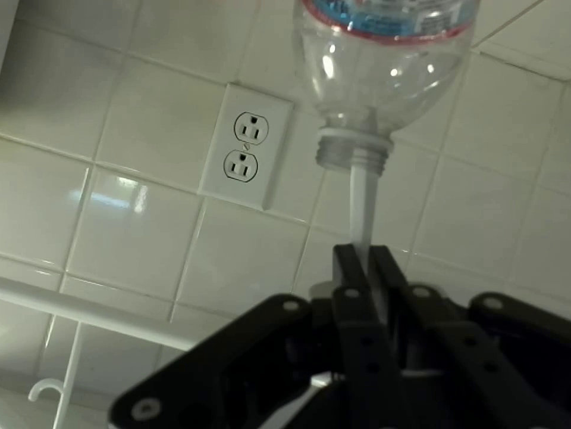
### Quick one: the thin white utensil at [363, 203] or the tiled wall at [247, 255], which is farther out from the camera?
the tiled wall

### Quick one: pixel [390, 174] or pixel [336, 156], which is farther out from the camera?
pixel [390, 174]

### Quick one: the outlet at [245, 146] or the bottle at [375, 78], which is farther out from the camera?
the outlet

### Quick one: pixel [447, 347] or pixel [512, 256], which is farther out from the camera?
pixel [512, 256]

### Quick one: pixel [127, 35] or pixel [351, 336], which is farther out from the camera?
pixel [127, 35]

